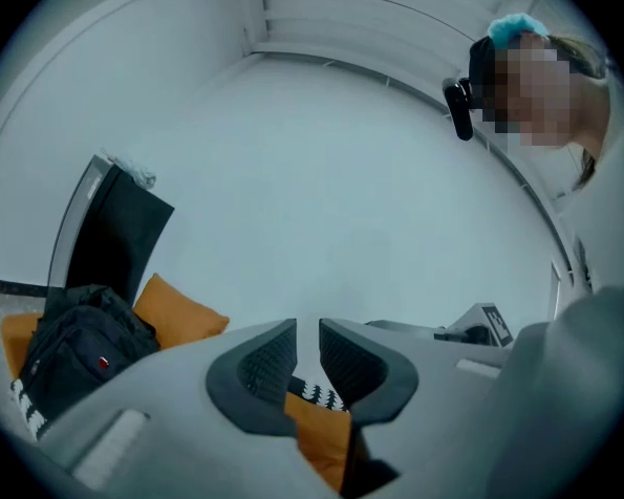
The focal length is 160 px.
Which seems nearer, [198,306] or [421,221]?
[198,306]

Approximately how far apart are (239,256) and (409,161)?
1179mm

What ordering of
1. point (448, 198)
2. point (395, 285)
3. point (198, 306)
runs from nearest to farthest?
point (198, 306), point (395, 285), point (448, 198)

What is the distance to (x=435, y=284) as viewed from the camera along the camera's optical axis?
72.9cm

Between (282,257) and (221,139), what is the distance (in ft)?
3.03

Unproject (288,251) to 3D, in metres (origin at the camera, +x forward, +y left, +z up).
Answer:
(0.734, 0.108, -0.008)

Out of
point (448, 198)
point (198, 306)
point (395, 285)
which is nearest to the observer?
point (198, 306)

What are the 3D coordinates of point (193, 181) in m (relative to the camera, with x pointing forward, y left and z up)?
(0.787, 0.725, 0.410)

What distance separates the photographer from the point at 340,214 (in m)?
0.78

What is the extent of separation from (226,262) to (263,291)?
0.23m

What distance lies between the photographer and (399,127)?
0.94 m

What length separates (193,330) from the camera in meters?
0.49

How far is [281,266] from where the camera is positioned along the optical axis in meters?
0.72

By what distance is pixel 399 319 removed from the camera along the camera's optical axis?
0.69m

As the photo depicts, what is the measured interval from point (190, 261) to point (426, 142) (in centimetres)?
177.8

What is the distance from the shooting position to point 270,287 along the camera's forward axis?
2.278 ft

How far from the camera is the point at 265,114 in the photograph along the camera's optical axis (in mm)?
910

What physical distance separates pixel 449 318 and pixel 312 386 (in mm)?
806

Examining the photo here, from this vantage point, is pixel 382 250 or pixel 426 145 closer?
pixel 382 250

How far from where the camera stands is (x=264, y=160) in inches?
32.64

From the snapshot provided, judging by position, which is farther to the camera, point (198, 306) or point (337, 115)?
point (337, 115)

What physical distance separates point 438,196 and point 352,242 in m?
0.69

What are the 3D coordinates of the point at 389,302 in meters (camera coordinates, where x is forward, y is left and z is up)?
(0.705, -0.373, -0.257)
